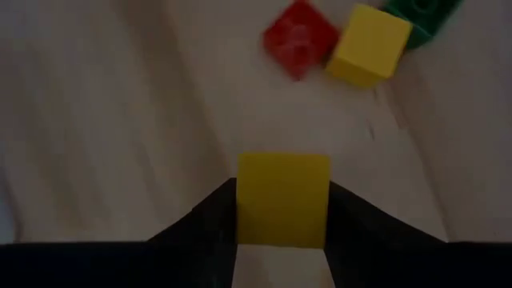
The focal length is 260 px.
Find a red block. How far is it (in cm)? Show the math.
Location: (301, 36)
Endpoints: (279, 17), (321, 60)
Size in pixels = √((321 − 279)² + (60 − 17)²) = 60 px
Real size ≈ 3.2 cm
Distance = focal length × real size / size in pixels = 260 × 3.2 / 60 = 13.9 cm
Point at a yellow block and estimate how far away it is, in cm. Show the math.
Location: (283, 179)
Endpoints: (281, 246), (283, 154)
Size in pixels = √((283 − 281)² + (246 − 154)²) = 92 px
Real size ≈ 2.9 cm
Distance = focal length × real size / size in pixels = 260 × 2.9 / 92 = 8.2 cm
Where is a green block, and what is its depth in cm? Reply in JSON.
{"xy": [427, 13], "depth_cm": 13.1}
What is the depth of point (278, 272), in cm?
16.4
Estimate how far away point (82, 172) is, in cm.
16.8
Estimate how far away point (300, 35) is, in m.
0.138
